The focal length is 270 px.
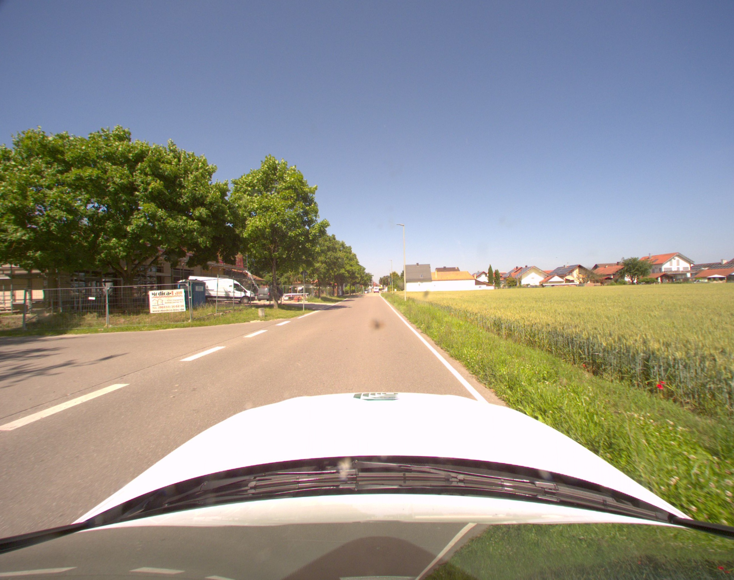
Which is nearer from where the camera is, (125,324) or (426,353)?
(426,353)

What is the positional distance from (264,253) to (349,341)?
39.6 ft

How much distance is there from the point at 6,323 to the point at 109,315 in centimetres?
461

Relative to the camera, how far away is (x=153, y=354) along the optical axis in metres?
6.89

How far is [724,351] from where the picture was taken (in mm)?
3507

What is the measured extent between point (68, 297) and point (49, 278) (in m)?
3.04

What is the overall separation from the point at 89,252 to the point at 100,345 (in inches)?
436

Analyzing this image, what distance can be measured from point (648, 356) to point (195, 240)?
17.1 m

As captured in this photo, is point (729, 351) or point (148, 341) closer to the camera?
point (729, 351)

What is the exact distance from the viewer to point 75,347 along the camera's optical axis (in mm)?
8352

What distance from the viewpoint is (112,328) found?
469 inches

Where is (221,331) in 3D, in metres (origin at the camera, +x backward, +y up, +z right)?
(-10.60, -1.64, -5.84)

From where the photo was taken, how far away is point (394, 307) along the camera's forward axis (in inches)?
923

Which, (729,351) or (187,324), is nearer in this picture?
(729,351)

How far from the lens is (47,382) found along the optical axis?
15.9 ft

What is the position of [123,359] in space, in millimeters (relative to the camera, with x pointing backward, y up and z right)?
(-6491, -1649, -5874)

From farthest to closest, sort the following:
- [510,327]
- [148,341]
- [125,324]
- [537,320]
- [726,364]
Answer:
[125,324]
[148,341]
[510,327]
[537,320]
[726,364]

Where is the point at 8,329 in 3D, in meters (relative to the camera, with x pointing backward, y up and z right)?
(-13.14, -1.94, -17.40)

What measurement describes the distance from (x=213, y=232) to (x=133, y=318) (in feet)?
19.4

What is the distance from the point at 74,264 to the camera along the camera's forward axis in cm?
1351

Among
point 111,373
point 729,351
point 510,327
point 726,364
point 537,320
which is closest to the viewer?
point 726,364

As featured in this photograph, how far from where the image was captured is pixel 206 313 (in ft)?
45.8

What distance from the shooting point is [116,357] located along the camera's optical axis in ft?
21.8
